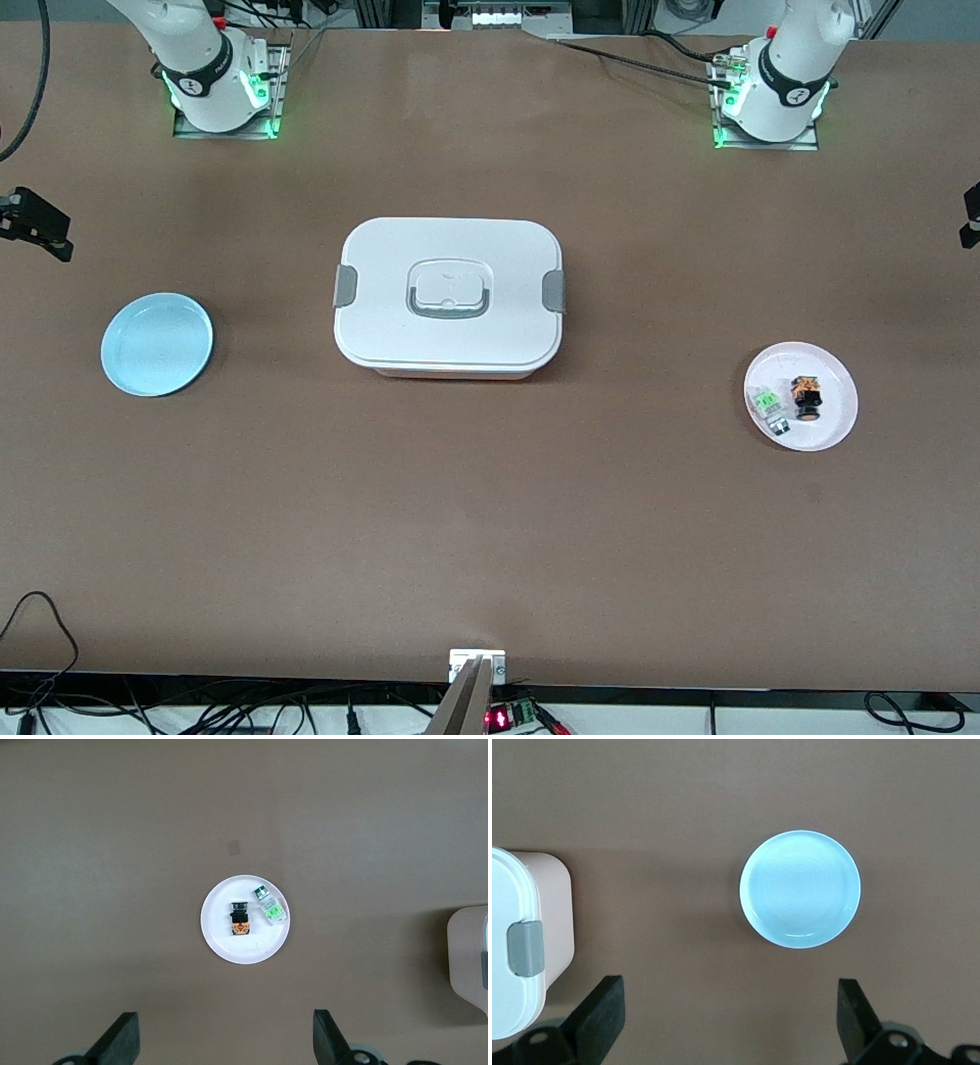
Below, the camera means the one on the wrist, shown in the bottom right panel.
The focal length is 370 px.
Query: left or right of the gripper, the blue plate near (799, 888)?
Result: right
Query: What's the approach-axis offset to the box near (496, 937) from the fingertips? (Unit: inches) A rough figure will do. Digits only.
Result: 10
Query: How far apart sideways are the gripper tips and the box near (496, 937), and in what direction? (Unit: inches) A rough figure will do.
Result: left: 12
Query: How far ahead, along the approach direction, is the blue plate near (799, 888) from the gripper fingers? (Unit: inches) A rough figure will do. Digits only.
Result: 16
